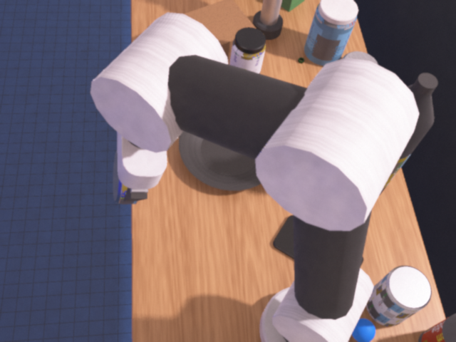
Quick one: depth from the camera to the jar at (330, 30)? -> 110.2 centimeters.
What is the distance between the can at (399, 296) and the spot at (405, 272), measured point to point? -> 4.3 centimeters.
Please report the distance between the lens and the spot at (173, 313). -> 88.7 centimeters.
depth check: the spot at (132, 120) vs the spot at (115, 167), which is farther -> The spot at (115, 167).
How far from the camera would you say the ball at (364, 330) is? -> 86.5 centimeters.
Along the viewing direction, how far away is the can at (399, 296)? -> 82.5 centimeters.
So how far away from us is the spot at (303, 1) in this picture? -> 129.6 centimeters.
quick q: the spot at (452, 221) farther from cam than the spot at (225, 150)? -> Yep.
